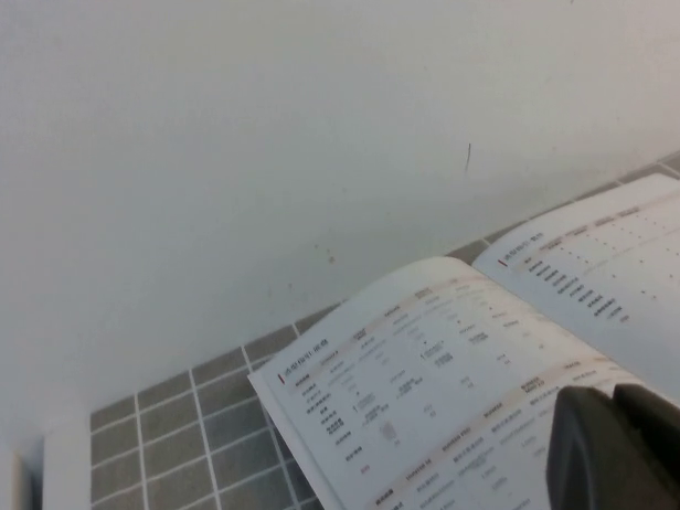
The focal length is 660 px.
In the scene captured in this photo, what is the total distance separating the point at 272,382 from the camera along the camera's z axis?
20.23 inches

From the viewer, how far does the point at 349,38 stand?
0.498m

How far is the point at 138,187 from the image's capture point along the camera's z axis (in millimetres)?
496

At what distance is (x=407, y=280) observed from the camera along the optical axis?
1.774 feet

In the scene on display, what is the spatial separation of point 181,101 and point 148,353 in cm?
22.6

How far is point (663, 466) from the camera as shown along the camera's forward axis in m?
0.084

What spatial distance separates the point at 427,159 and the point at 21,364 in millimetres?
376

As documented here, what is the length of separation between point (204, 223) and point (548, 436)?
30.1cm

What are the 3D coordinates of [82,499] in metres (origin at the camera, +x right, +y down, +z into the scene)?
(-0.195, 0.185, 0.505)

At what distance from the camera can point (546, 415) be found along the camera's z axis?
39.5cm

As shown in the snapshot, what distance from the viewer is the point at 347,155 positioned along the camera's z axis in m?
0.547

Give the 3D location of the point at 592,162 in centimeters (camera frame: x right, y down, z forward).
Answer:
(24.3, -8.9, 64.9)

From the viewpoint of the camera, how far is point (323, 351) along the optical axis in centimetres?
51.1

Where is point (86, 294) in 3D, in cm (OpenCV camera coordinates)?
(-19.9, 3.1, 52.7)

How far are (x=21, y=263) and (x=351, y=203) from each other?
262 mm

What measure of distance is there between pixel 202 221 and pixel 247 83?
11.5 cm

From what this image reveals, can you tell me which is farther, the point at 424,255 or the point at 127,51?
the point at 424,255

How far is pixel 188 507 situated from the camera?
1.549 ft

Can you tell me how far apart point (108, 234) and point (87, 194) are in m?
0.036
